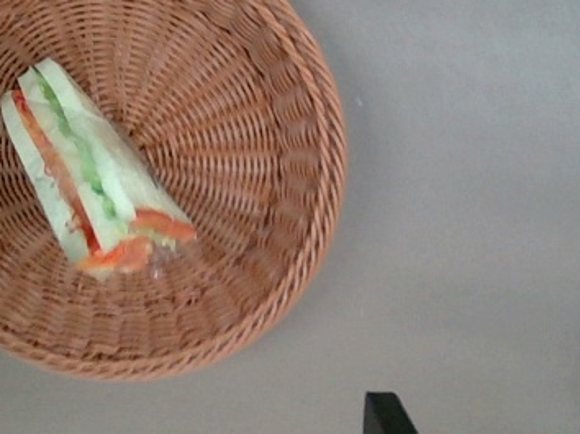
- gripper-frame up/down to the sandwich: 26 mm up
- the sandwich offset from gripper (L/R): 61 mm to the left
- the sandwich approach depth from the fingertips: 184 mm
